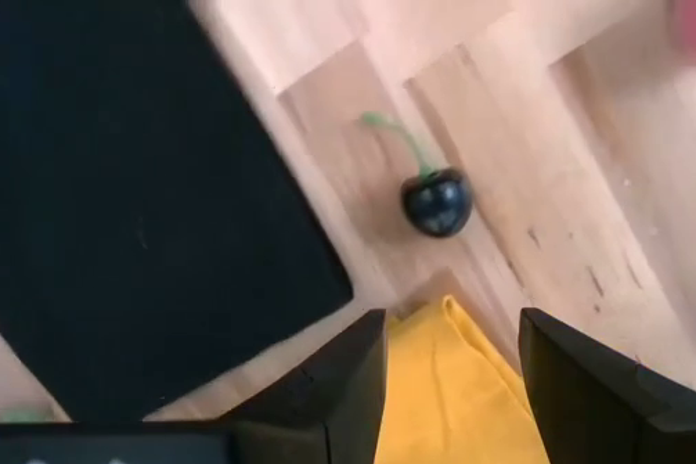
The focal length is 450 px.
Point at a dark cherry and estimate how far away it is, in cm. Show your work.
Position in the image: (437, 195)
Edge pixels: (405, 214), (471, 195)
Apparent size = sqrt((471 - 405)^2 + (214 - 195)^2) = 69 px
Physical size ≈ 2.3 cm
Distance = focal length * physical size / apparent size = 450 * 2.3 / 69 = 15.0 cm
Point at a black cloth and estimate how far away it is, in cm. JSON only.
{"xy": [154, 265], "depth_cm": 17.3}
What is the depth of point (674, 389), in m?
0.07
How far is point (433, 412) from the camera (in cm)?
18.2
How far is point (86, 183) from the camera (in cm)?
16.8
